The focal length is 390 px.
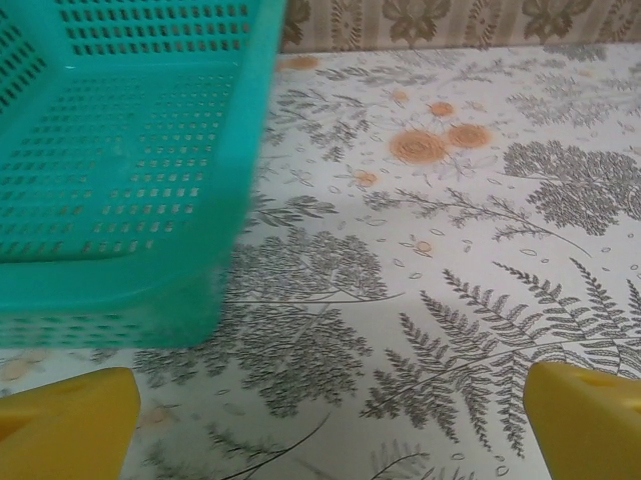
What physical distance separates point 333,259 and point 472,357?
0.087 meters

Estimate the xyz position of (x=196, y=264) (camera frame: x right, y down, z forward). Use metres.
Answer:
(-0.030, 0.006, 0.092)

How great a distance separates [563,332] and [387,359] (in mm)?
88

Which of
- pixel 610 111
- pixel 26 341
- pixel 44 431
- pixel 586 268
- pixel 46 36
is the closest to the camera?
pixel 44 431

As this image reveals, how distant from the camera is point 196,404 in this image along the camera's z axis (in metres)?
0.171

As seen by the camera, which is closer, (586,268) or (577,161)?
(586,268)

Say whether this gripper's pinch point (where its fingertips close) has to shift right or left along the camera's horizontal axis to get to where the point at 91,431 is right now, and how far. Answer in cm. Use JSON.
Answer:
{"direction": "left", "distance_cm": 4.8}

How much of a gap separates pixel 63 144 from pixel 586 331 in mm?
362

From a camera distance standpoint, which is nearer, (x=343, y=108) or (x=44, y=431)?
(x=44, y=431)

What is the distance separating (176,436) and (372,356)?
0.092 meters

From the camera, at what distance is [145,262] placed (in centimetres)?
9.3

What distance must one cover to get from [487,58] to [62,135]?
0.375m

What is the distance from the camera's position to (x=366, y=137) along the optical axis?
0.959ft

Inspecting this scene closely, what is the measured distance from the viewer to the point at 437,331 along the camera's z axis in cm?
19.0

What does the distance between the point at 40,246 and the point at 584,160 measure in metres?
0.358

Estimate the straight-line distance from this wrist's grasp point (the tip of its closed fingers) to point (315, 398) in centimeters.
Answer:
8.6

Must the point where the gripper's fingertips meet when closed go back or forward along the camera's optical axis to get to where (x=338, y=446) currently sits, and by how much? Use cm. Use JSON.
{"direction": "forward", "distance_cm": 6.5}

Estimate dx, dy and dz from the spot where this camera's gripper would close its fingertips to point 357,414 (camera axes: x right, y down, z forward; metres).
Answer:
(0.012, 0.041, 0.073)

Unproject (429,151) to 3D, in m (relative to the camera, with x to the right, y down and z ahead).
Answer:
(0.076, -0.064, 0.280)

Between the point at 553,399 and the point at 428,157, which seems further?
the point at 428,157

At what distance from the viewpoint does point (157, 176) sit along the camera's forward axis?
27.0cm

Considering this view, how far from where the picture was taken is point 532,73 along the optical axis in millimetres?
346

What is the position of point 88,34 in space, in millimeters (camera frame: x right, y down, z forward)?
(-213, -187, 349)

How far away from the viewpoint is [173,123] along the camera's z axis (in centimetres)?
30.7

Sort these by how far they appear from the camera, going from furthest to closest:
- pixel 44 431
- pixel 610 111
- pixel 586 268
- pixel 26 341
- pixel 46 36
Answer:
pixel 46 36 > pixel 610 111 > pixel 586 268 > pixel 26 341 > pixel 44 431

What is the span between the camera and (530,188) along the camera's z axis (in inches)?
9.95

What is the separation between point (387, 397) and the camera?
171 mm
